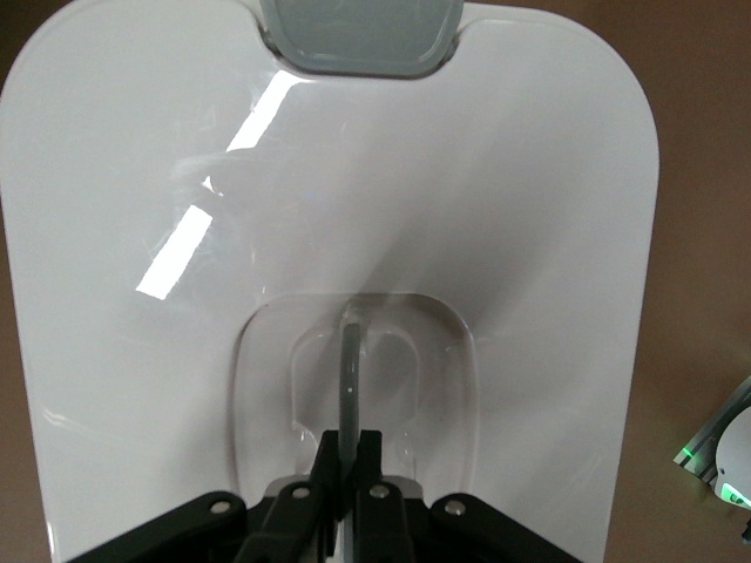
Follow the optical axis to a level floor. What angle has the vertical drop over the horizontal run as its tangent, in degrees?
74
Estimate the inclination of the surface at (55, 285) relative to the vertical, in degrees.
66
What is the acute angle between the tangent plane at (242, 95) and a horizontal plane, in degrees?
2
